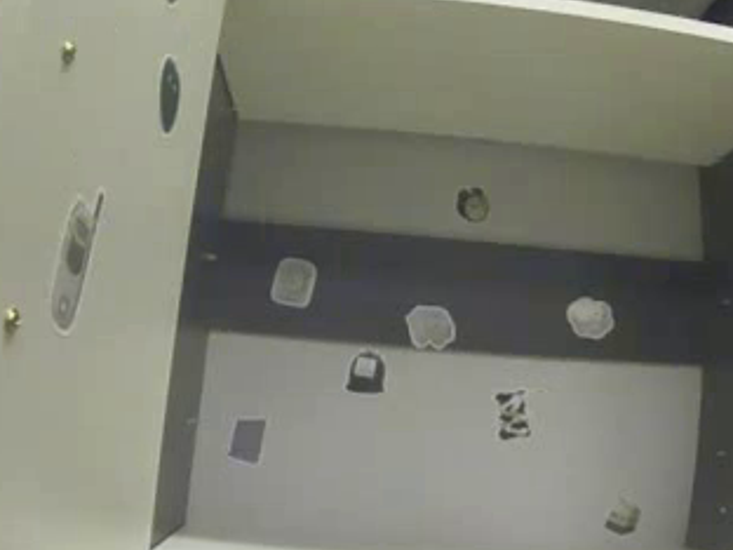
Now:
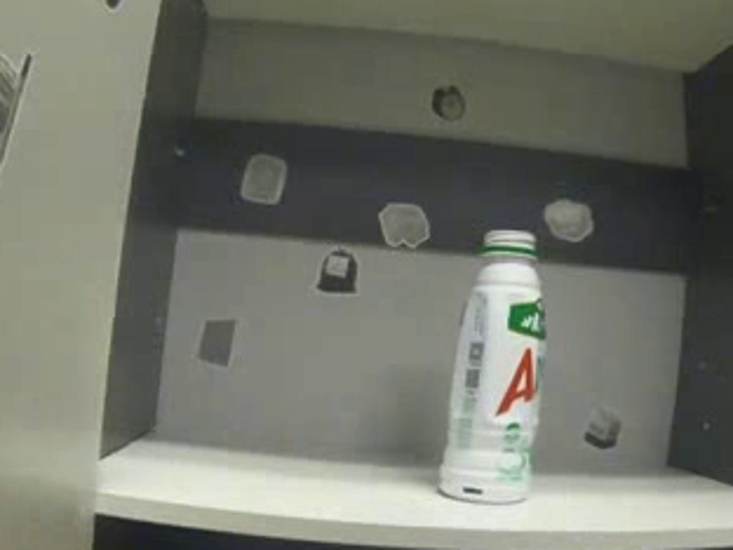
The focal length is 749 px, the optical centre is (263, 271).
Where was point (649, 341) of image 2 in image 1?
[668, 431]
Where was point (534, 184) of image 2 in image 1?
[556, 283]
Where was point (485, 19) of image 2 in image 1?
[509, 120]
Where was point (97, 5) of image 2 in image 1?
[155, 132]
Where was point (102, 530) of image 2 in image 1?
out of view
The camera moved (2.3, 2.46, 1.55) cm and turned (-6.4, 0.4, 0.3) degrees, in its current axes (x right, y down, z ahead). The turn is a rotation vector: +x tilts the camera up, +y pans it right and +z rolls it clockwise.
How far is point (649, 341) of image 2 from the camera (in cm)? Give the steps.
Match in image 1: (668, 431)
Lens distortion: too large to triangulate
Depth ≈ 65.7 cm
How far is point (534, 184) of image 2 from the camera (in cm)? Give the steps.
Match in image 1: (556, 283)
Lens distortion: too large to triangulate
Depth ≈ 66.9 cm
